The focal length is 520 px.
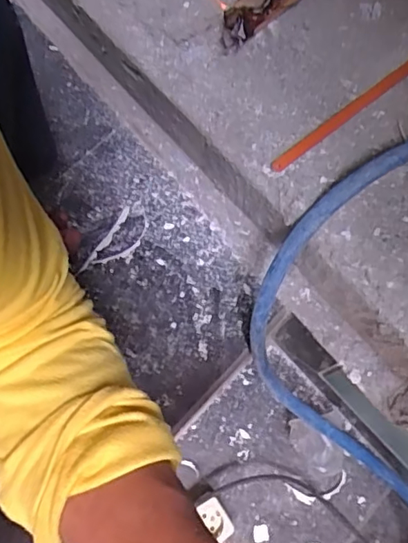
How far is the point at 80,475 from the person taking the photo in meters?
0.268

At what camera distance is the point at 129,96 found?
0.698 meters

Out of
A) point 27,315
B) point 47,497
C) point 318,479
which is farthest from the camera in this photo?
point 318,479

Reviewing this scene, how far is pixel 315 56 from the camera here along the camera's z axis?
0.539m

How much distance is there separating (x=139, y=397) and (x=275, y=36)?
1.401 ft

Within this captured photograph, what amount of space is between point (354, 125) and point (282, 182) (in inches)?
3.95

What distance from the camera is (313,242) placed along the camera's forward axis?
51.4cm

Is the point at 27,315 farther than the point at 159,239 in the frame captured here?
No

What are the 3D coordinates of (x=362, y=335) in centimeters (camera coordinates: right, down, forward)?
(18.2, 7.3, 60.1)

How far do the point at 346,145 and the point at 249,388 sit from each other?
16.58 inches

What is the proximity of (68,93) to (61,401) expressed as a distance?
53.4cm

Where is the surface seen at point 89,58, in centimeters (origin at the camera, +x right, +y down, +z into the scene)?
(-16.3, -30.2, 72.7)

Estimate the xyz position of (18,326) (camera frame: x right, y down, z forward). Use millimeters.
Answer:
(-109, 32, 319)

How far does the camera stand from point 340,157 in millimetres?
525

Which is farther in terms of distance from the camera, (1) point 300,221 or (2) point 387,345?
(2) point 387,345

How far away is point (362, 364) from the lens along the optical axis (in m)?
0.610

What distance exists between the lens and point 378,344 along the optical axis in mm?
578

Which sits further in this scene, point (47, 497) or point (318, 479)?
point (318, 479)

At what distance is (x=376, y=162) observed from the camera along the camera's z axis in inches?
18.74

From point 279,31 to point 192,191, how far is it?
8.74 inches

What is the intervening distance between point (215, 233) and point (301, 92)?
20.4 centimetres

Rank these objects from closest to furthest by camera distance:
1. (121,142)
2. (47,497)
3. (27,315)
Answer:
(47,497)
(27,315)
(121,142)

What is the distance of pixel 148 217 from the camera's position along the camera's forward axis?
26.16 inches
